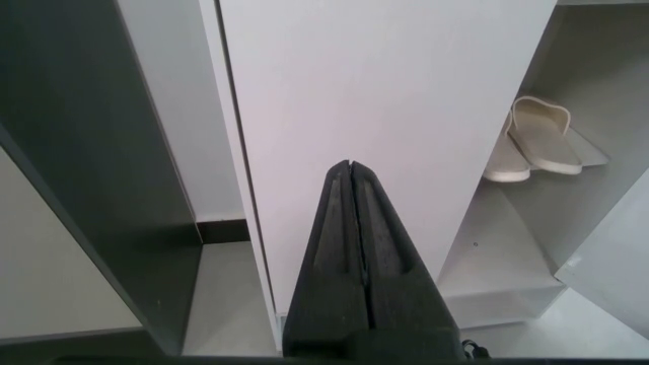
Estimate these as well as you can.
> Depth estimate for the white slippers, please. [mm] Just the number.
438
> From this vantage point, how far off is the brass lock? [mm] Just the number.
Not in the image.
